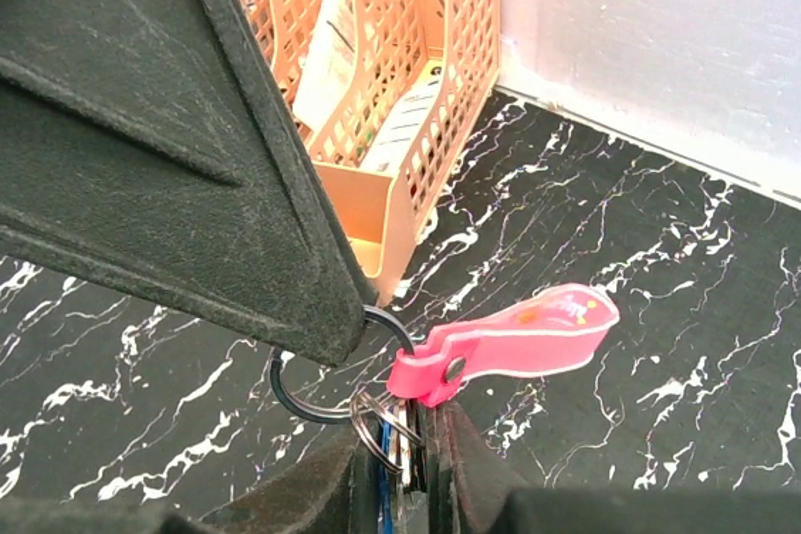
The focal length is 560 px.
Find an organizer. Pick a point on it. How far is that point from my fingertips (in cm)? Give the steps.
Where the fingertips would meet: at (405, 409), depth ≈ 14.9 cm
Organizer: at (408, 39), depth ≈ 55.9 cm
Forward = object depth - fingertip depth = 55.9 - 14.9 = 41.0 cm
Right of the fingertips ≈ -1.9 cm
Down from the fingertips ≈ -32.6 cm
Distance = √(forward² + right² + down²) = √(41.0² + (-1.9)² + (-32.6)²) = 52.4 cm
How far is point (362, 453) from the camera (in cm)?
10.7
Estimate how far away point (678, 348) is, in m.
0.42
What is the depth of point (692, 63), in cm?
47.1
